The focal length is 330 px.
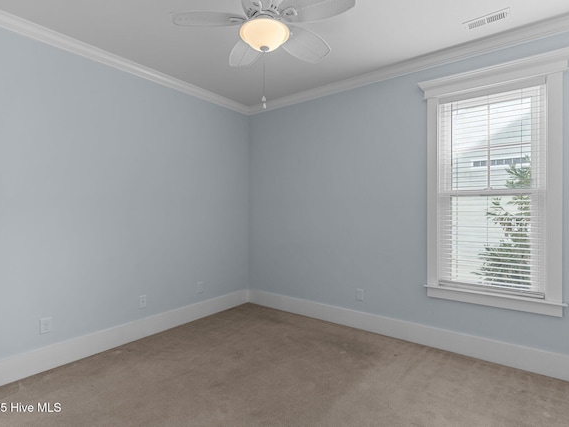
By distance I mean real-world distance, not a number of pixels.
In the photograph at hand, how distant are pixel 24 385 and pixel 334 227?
3142 millimetres

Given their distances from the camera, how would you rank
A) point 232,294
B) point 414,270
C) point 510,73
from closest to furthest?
point 510,73 → point 414,270 → point 232,294

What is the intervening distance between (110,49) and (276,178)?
2.31 meters

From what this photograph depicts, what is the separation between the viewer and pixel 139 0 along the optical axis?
2369 mm

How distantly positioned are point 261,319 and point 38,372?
2172 mm

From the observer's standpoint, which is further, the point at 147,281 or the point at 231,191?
the point at 231,191

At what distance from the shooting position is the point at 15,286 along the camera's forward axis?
2.67 meters

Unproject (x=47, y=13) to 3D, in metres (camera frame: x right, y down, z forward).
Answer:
(-1.78, -1.51, 2.55)

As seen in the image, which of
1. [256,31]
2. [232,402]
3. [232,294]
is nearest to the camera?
[256,31]

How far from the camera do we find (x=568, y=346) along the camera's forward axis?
258cm

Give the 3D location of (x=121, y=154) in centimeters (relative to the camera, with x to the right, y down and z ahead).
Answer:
(-163, -59, 338)

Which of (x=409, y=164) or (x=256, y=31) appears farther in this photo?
(x=409, y=164)

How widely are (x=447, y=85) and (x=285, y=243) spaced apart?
8.45 ft

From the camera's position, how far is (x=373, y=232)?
144 inches

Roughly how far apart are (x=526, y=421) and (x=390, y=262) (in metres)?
1.69

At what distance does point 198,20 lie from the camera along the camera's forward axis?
1957 mm

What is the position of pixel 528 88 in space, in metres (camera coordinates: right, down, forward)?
(2.03, -1.04, 2.74)

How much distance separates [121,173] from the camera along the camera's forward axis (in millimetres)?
3381

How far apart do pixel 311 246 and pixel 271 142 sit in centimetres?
152

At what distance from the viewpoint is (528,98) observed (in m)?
2.75

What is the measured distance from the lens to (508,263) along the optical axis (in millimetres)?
2847

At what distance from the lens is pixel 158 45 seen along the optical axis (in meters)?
3.02

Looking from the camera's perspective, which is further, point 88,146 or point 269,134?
point 269,134
